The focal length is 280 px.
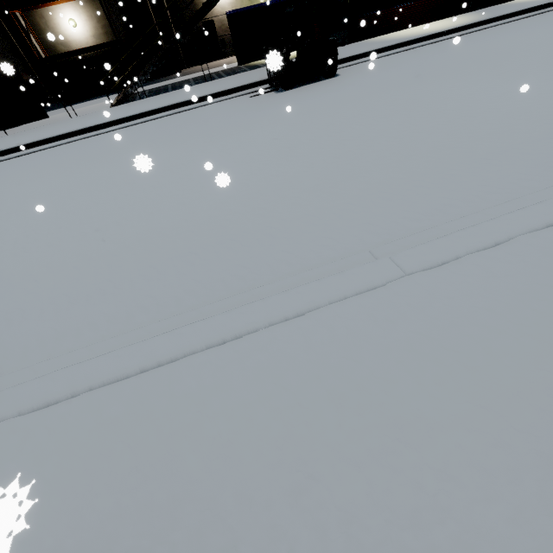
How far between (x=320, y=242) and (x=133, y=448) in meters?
3.07

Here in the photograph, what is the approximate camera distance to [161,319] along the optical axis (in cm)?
339

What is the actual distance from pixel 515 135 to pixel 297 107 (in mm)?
5816

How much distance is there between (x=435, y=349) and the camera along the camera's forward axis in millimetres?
2287

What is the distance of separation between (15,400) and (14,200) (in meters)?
7.10

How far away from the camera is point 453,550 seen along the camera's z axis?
4.91ft

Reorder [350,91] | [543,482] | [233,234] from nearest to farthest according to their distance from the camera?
[543,482], [233,234], [350,91]

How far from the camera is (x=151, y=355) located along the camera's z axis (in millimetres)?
2672

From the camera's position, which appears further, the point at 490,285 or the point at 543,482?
the point at 490,285

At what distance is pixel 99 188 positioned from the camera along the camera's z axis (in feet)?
22.1

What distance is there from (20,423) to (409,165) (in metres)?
6.26

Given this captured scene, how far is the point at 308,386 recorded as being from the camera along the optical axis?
2252 millimetres

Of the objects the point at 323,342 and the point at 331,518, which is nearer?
the point at 331,518

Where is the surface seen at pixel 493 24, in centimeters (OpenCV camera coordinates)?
(953, -1105, 1212)

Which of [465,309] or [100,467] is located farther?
[465,309]

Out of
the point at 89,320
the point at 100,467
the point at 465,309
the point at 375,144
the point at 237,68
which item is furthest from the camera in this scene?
the point at 237,68

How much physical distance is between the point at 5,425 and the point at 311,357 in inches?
110

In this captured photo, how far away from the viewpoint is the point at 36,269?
4.68 metres

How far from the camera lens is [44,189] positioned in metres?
7.36

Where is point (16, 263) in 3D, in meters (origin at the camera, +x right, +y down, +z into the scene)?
(-4.63, -0.24, 4.93)

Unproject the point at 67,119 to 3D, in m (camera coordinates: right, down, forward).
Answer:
(-9.37, -7.05, 12.42)

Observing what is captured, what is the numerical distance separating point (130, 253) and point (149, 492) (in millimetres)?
3548

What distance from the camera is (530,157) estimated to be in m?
4.50
